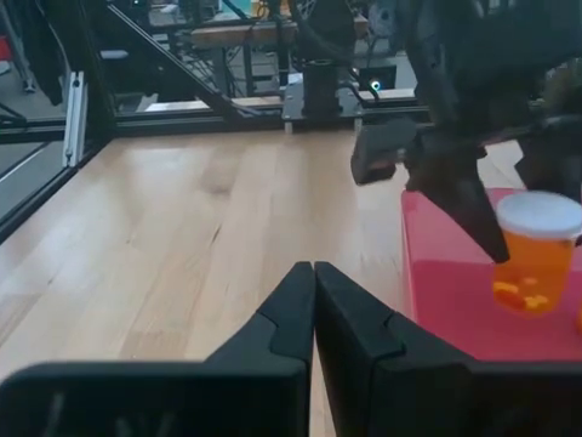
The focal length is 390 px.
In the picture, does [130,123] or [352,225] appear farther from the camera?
[130,123]

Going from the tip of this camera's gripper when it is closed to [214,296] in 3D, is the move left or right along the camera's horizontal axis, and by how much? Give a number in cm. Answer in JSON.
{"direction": "left", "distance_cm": 6.9}

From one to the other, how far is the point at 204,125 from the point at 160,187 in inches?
7.04

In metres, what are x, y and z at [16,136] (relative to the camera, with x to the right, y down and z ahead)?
(-0.441, -0.132, 0.605)

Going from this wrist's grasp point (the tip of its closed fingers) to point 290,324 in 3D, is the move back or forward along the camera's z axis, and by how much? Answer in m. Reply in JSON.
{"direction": "back", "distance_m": 0.041}

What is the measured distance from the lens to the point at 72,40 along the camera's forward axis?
21.40 inches

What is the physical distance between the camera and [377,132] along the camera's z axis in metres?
0.26

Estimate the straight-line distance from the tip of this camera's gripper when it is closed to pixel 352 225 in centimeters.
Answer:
28.1

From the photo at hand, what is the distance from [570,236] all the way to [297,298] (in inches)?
8.78

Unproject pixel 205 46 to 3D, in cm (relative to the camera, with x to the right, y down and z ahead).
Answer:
(-36.8, -73.7, 165.5)

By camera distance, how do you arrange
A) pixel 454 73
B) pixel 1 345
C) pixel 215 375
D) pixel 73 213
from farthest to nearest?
pixel 73 213, pixel 1 345, pixel 454 73, pixel 215 375

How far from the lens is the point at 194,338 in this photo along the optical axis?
27.6cm

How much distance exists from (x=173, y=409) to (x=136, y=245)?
0.37 m

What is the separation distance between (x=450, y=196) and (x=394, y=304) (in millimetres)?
92

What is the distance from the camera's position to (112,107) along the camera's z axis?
598 mm

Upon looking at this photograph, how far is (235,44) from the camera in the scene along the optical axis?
63.98 inches

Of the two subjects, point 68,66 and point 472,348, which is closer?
point 472,348

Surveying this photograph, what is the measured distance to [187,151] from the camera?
1.825 feet

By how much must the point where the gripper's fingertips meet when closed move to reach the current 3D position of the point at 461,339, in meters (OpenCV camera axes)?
(0.107, 0.063, 0.155)

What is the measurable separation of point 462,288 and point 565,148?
11.9 centimetres

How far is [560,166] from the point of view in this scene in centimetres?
26.0

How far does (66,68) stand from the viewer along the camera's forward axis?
570 mm

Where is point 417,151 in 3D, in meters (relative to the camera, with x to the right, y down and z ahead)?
(0.082, -0.044, 0.257)

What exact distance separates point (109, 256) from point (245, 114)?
1.100 ft

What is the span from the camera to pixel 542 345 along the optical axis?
0.26 metres

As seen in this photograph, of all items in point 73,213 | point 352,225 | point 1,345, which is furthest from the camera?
point 73,213
